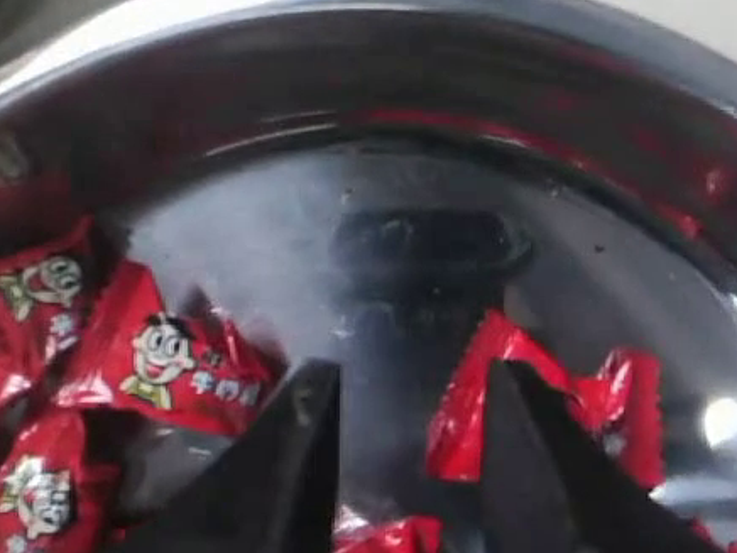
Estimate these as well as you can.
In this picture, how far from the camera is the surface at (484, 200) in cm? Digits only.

16.3

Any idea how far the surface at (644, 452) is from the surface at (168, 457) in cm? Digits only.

9.1

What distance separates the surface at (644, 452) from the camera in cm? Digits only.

15.8

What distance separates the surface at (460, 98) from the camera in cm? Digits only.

15.3

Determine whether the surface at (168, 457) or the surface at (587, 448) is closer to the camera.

surface at (587, 448)

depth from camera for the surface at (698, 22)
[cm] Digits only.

16.1

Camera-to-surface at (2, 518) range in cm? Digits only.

15.7

